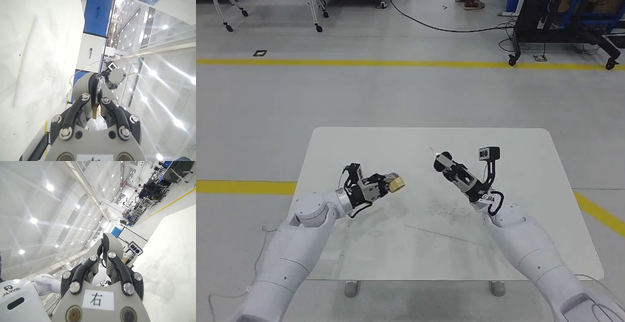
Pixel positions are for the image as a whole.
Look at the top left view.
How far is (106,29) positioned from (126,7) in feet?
15.728

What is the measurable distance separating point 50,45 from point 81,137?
0.259 meters

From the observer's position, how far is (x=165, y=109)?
154.01 inches

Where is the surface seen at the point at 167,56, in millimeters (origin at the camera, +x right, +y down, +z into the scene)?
(3654, -1284, 4019)

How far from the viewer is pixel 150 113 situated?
14.978ft

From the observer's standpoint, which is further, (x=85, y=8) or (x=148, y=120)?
(x=148, y=120)

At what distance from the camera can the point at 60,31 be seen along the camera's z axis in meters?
0.273

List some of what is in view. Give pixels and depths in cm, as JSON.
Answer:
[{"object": "key", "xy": [95, 112], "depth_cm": 12.0}]

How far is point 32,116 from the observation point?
223 mm

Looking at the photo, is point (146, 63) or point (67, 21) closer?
point (67, 21)

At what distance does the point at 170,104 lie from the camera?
12.408 feet

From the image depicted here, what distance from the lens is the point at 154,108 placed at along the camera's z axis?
4.394 m

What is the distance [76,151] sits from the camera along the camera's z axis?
5.1 centimetres

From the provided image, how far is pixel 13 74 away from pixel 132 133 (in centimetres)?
20.2

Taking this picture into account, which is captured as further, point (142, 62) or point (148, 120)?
point (142, 62)

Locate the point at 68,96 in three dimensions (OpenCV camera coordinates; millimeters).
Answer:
(-1178, 654, 3186)

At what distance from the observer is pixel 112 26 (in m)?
6.582

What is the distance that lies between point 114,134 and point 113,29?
8.055m
